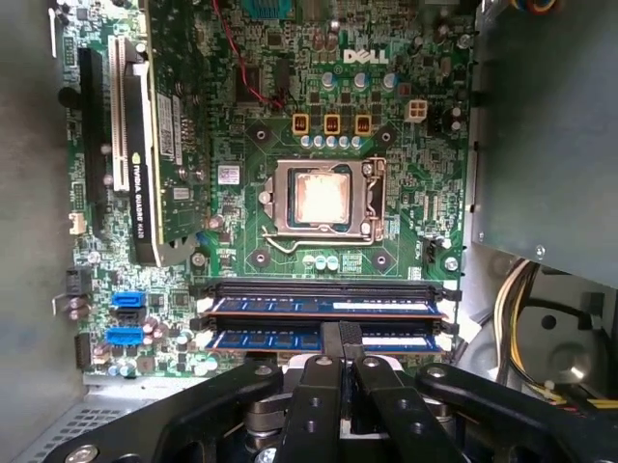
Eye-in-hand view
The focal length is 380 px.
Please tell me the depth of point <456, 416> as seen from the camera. About 10.4 cm
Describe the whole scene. The inside of an open computer case is seen from above, with a green Dell motherboard holding a bare processor in its socket, an NVIDIA Quadro graphics card on the left and two blue memory sticks below the processor. Bundled cables and grey metal panels are on the right. A black gripper reaches in from the bottom edge.
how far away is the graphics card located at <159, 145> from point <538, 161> About 16.9 cm
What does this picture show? It shows a black robotic gripper over a green Dell motherboard inside an open computer case.
